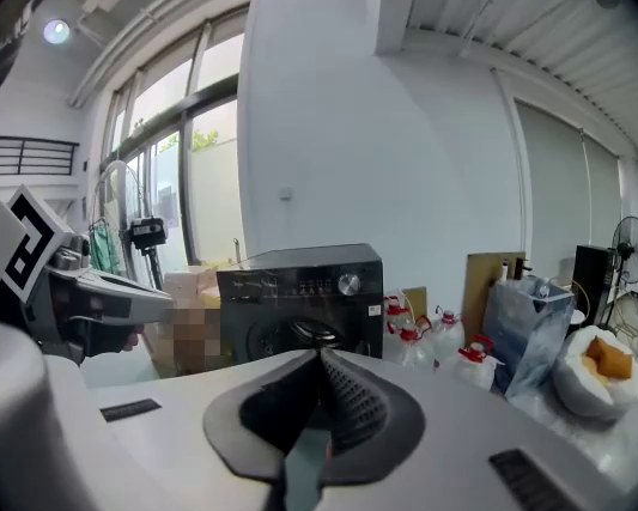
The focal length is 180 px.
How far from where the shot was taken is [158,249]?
2.027m

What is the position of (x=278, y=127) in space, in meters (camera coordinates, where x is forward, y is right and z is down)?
(1.260, -0.328, -1.032)

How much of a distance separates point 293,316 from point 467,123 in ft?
6.092

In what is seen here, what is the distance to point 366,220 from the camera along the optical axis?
4.195ft

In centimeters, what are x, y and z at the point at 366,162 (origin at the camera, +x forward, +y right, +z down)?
(120.7, 34.8, -68.1)

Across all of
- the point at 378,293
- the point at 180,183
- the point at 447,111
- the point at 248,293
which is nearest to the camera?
the point at 378,293

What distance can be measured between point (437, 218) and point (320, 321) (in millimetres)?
1175

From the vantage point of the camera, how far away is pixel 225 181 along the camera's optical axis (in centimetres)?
171.2

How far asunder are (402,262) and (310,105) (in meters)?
1.424

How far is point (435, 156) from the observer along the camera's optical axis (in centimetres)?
111.4

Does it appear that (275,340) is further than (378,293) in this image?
Yes

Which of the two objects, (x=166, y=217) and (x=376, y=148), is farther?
(x=166, y=217)

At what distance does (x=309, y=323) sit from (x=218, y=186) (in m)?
1.835

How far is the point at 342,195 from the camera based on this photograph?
1.276m

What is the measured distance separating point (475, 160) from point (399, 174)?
0.684 metres

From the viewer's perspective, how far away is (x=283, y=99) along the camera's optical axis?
1.210 meters

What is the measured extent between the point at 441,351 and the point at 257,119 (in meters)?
2.128

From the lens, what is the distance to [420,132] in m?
1.100

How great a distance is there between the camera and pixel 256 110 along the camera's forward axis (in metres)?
1.261

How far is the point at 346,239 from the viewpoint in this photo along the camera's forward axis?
1.327m

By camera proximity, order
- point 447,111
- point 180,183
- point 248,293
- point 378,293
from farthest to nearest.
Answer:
point 180,183 > point 447,111 > point 248,293 > point 378,293

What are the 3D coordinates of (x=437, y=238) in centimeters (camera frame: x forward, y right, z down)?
(121.3, 89.1, -12.8)

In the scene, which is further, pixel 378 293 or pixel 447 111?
pixel 447 111
